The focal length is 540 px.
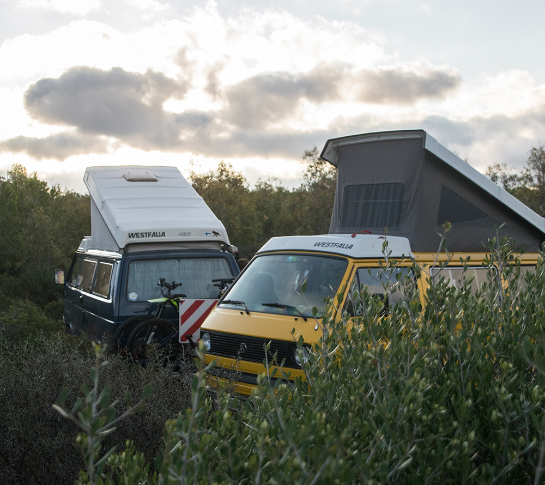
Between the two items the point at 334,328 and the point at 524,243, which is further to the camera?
the point at 524,243

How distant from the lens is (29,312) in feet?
23.2

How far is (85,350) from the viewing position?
6.00 meters

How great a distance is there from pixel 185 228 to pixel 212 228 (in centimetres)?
42

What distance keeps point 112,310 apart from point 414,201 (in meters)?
4.02

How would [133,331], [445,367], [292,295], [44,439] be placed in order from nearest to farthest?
[445,367]
[44,439]
[292,295]
[133,331]

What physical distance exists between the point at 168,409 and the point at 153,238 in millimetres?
3711

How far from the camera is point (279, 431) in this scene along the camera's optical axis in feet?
5.73

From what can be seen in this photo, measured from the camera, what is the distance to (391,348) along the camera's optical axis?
2396 mm

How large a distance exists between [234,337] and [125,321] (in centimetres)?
203

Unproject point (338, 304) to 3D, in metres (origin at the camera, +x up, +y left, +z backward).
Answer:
(-0.32, -0.34, -2.77)

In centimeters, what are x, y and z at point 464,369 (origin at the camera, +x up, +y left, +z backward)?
(-55, -84, -237)

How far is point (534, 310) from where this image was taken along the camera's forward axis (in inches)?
107

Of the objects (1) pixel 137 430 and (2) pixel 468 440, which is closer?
(2) pixel 468 440

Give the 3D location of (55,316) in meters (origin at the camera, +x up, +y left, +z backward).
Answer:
(-1.78, 5.19, -13.02)

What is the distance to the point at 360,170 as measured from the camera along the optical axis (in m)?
7.07

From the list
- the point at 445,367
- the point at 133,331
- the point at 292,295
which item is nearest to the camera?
the point at 445,367

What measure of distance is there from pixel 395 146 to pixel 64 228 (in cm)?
1731

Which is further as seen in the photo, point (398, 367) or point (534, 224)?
point (534, 224)

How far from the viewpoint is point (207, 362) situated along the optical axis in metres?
5.68

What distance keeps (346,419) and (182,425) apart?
0.70 meters

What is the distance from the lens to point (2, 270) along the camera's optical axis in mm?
19469

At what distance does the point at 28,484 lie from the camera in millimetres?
3625
